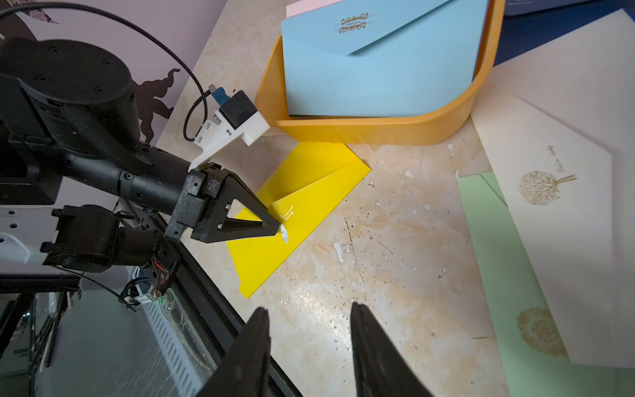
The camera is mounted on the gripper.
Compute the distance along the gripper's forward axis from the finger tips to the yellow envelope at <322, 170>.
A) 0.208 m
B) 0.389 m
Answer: A)
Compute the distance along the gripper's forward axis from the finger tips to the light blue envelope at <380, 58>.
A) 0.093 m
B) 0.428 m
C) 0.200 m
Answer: C)
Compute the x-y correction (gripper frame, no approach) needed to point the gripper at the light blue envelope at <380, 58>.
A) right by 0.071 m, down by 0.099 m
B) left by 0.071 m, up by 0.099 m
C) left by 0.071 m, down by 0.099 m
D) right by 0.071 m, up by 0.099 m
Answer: D)
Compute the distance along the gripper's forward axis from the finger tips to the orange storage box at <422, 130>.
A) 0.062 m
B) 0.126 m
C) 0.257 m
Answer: B)
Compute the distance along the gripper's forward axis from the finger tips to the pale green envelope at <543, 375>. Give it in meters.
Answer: 0.019 m
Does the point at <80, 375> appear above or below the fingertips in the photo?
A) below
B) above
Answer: A)
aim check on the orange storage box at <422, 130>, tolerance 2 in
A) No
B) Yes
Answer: A)
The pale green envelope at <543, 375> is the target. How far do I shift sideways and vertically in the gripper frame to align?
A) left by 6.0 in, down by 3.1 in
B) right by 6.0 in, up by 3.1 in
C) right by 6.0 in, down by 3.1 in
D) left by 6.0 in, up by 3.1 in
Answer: C)
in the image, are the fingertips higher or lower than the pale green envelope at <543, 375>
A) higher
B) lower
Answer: A)
